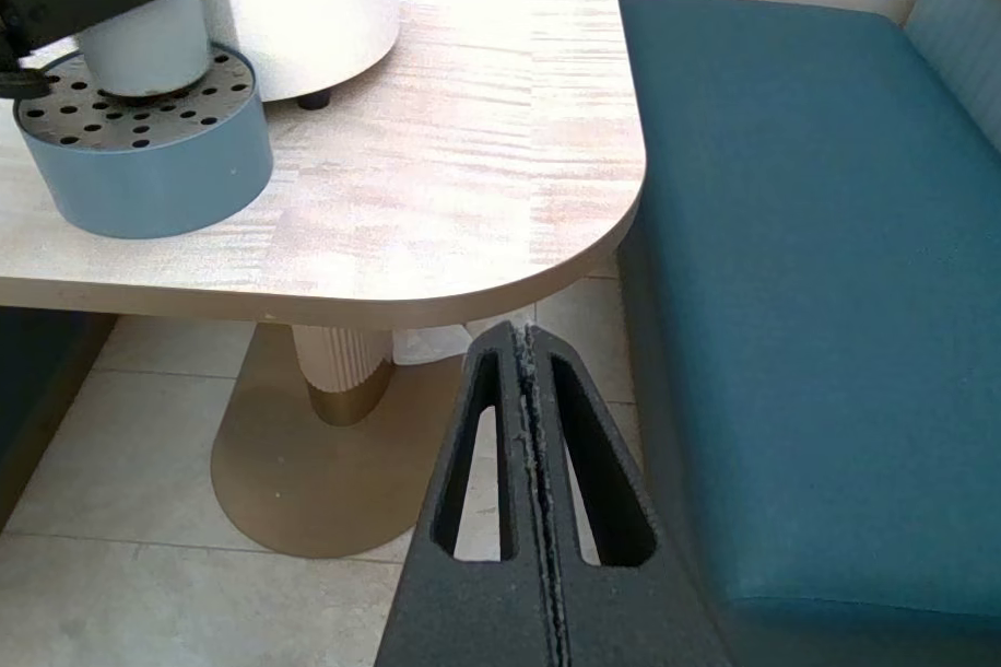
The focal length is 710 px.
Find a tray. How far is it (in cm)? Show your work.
Location: (145, 180)
Endpoints: (28, 150), (267, 137)
Apparent span = sqrt((267 - 28)**2 + (150 - 137)**2) = 239 px
Real span ~ 11.4 cm
Distance from the camera = focal length * real span / apparent span = 710 * 11.4 / 239 = 33.9 cm
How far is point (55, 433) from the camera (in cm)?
116.9
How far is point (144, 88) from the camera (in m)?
0.351
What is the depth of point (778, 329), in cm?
75.8
